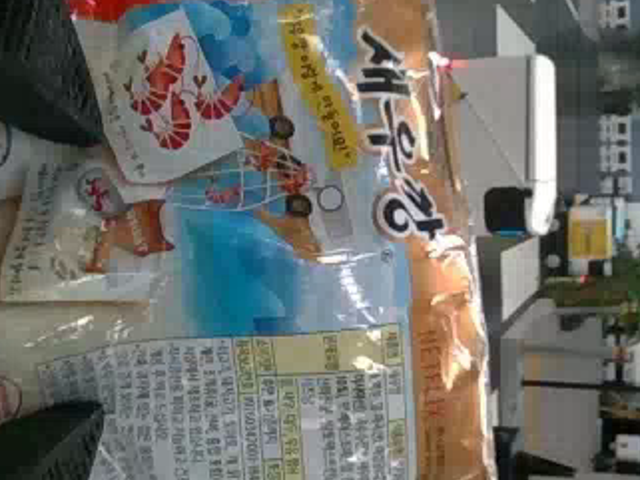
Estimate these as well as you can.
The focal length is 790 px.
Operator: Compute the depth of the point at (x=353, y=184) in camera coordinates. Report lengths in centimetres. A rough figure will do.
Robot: 19 cm
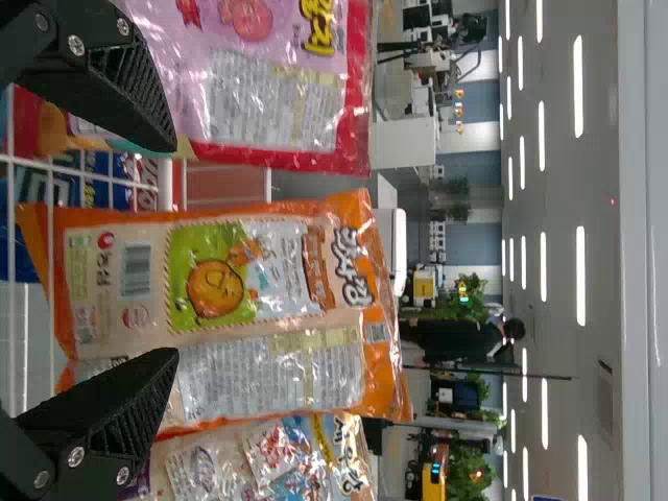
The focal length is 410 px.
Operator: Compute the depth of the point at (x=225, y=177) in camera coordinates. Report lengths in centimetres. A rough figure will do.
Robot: 34 cm
